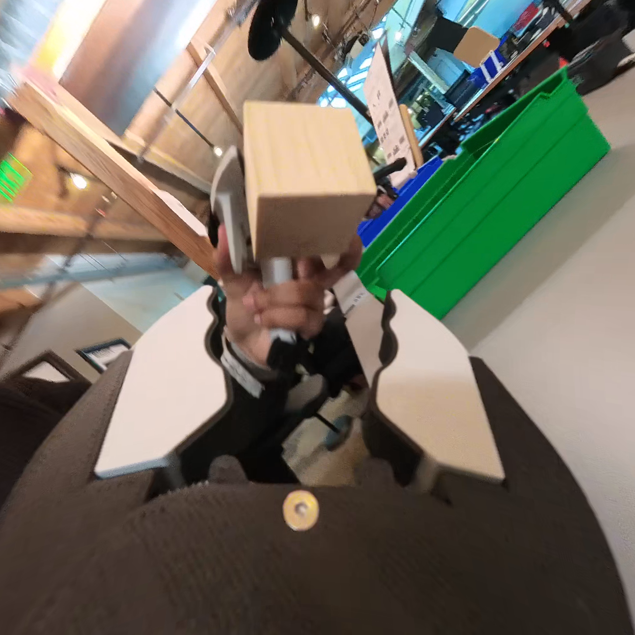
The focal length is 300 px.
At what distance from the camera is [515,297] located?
0.29 metres

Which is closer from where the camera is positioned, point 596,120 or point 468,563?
point 468,563

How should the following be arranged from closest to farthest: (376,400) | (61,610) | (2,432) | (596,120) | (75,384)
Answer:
(61,610) → (376,400) → (2,432) → (75,384) → (596,120)

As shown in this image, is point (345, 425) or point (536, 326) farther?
point (345, 425)

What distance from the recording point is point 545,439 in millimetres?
71

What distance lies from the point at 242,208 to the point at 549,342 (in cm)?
23.5

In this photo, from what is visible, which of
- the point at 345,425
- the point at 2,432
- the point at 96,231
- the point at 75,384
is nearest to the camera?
the point at 2,432

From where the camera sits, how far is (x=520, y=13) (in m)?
3.69

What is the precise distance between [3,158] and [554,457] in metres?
3.00

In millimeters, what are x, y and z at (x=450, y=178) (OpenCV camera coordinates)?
(225, -239, 510)

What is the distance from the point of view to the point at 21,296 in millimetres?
3497

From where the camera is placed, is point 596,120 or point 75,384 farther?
point 596,120

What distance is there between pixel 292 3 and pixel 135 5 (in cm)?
110.5

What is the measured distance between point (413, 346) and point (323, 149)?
9.3cm

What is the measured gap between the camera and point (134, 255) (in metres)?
4.78

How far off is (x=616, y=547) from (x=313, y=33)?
6.31 m

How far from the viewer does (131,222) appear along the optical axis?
14.690ft

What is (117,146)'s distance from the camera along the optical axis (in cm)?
307.5

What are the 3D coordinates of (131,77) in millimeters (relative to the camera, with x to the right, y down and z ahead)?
(-1265, -1630, 1880)

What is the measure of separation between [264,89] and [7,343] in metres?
5.30

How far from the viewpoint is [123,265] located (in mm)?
4313

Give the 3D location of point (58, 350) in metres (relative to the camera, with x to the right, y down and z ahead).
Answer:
(-3.292, 0.413, 3.616)

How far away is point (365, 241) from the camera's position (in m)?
0.84
